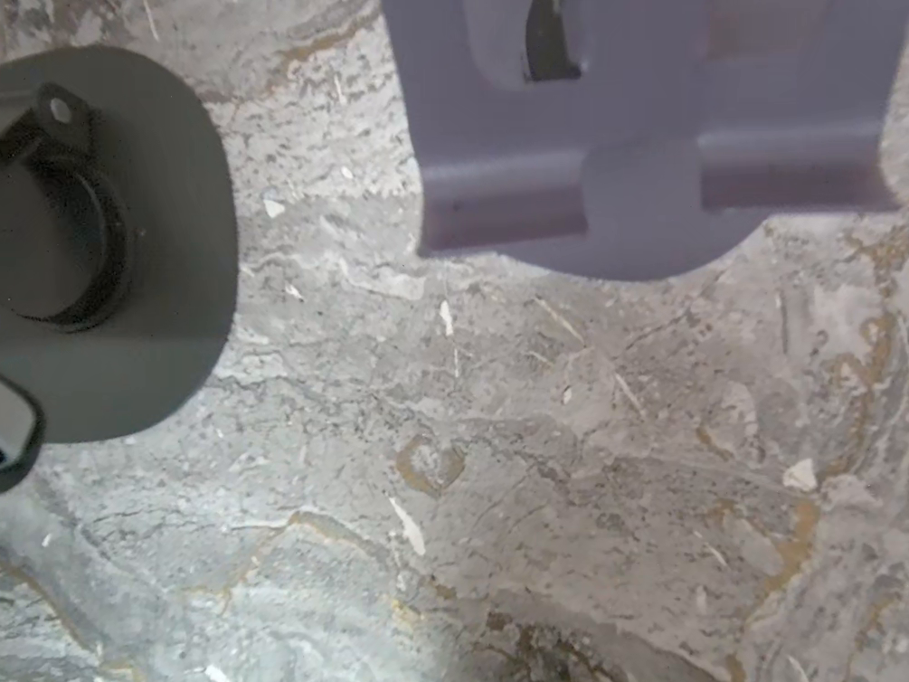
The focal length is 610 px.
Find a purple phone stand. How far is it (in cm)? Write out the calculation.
Location: (647, 51)
Edge pixels: (402, 87), (890, 87)
Size in the image = 890 - 402 = 488 px
True size ~ 5.8 cm
Distance from the camera = focal length * true size / size in the image = 610 * 5.8 / 488 = 7.2 cm
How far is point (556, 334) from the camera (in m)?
0.125
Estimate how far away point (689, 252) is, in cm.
12.1
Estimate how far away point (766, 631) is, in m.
0.121
